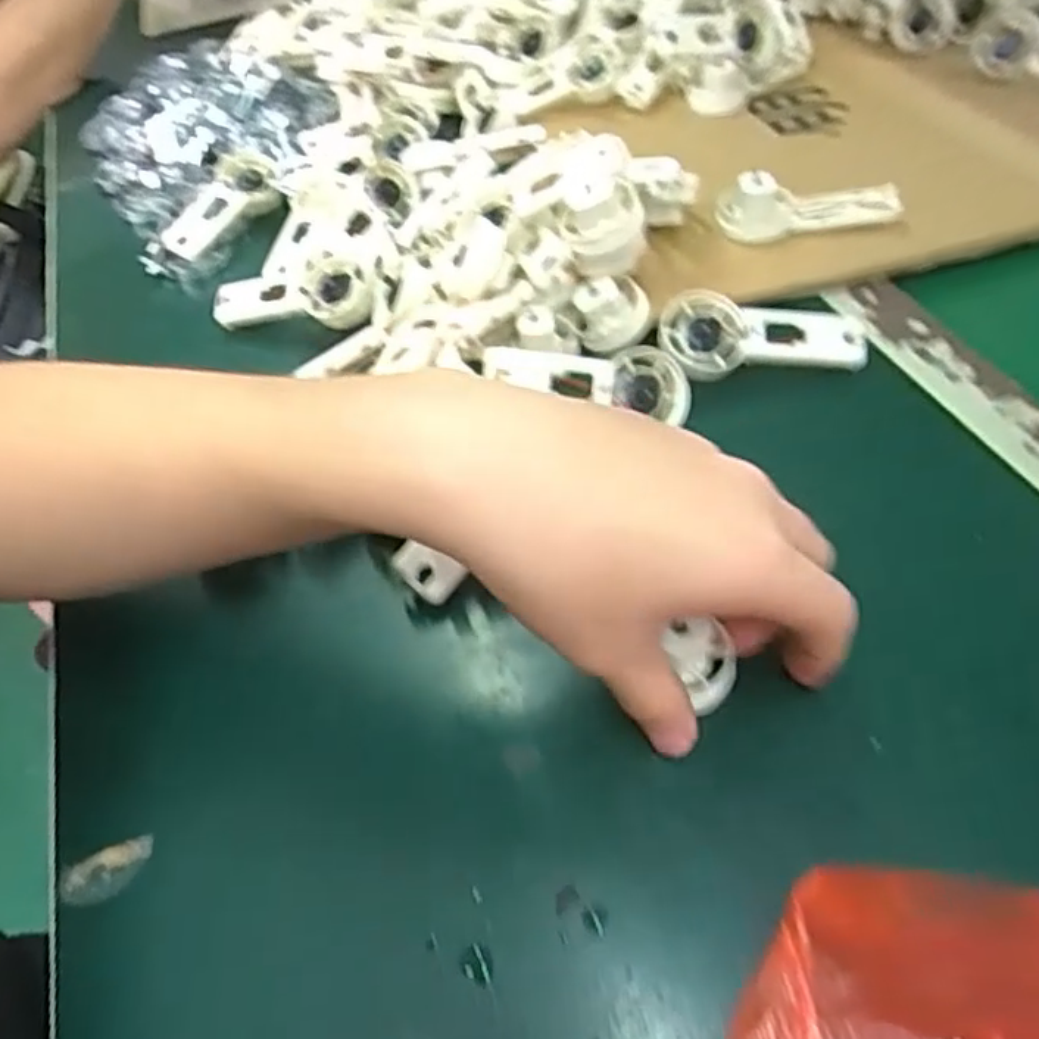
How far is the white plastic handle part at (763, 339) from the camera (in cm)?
40.5
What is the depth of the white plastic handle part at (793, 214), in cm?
45.5
